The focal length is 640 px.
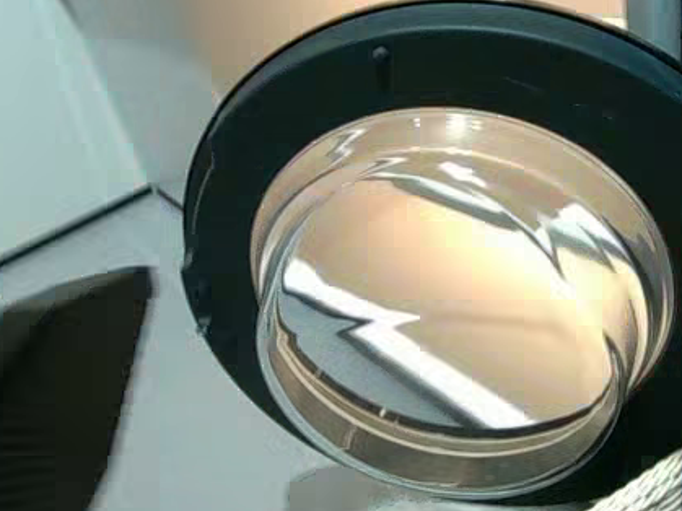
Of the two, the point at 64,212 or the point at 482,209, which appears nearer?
the point at 482,209

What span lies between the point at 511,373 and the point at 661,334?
10.0 cm

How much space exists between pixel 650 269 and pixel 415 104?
175 mm

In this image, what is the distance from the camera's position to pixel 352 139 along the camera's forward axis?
0.389 m

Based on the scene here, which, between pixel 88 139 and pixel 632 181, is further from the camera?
pixel 88 139

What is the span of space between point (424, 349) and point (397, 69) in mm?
196

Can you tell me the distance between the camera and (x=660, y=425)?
1.483 feet

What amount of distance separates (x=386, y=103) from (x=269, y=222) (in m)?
0.121

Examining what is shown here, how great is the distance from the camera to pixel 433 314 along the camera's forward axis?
17.11 inches

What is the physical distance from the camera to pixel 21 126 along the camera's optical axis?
1601mm

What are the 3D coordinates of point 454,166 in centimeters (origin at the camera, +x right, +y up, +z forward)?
(6.8, 5.3, 37.8)

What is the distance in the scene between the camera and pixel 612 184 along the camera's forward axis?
36.1cm

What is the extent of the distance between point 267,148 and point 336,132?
0.047 metres

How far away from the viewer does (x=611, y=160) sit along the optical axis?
13.91 inches

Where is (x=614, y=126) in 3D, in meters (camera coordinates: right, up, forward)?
(0.150, 0.071, 0.342)

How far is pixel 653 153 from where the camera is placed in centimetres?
34.5

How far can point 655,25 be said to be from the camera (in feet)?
1.226

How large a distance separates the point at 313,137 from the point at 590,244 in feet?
0.593

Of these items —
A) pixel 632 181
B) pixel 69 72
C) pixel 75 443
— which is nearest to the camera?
pixel 75 443

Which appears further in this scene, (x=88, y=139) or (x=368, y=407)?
(x=88, y=139)

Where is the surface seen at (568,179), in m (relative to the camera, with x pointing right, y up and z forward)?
(0.132, 0.044, 0.365)

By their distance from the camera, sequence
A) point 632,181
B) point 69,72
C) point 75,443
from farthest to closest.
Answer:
point 69,72, point 632,181, point 75,443

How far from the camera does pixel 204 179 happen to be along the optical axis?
433mm
